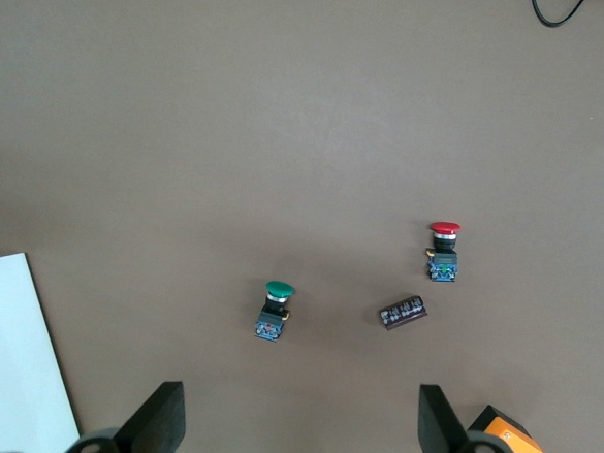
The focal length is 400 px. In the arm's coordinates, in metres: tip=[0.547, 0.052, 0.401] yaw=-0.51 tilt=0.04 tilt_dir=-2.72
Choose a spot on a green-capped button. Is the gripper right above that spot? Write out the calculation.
Green-capped button: pixel (280, 289)
Where the gripper would land: (327, 250)
Error right in the image ≈ -0.066 m
Error up in the image ≈ -0.051 m
Image right, in the arm's axes = (cos(yaw), sin(yaw)) = (cos(-0.51), sin(-0.51)) = (0.873, -0.488)
Image up, in the arm's axes = (-sin(yaw), cos(yaw)) = (0.488, 0.873)
Move = error right * image right + error up * image up = -0.066 * (0.873, -0.488) + (-0.051) * (0.488, 0.873) = (-0.083, -0.012) m
New position = tip + move = (0.547, 0.052) + (-0.083, -0.012) = (0.464, 0.040) m
Length of the move = sqrt((-0.083)^2 + (-0.012)^2) = 0.084 m
Lined up (within 0.02 m)? 0.084 >= 0.02, so no
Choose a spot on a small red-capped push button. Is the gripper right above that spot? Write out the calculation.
Small red-capped push button: pixel (440, 227)
Where the gripper would land: (327, 250)
Error right in the image ≈ 0.152 m
Error up in the image ≈ 0.032 m
Image right, in the arm's axes = (cos(yaw), sin(yaw)) = (cos(-0.51), sin(-0.51)) = (0.873, -0.488)
Image up, in the arm's axes = (-sin(yaw), cos(yaw)) = (0.488, 0.873)
Move = error right * image right + error up * image up = 0.152 * (0.873, -0.488) + 0.032 * (0.488, 0.873) = (0.148, -0.046) m
New position = tip + move = (0.547, 0.052) + (0.148, -0.046) = (0.695, 0.006) m
Length of the move = sqrt(0.148^2 + (-0.046)^2) = 0.155 m
Lined up (within 0.02 m)? 0.155 >= 0.02, so no
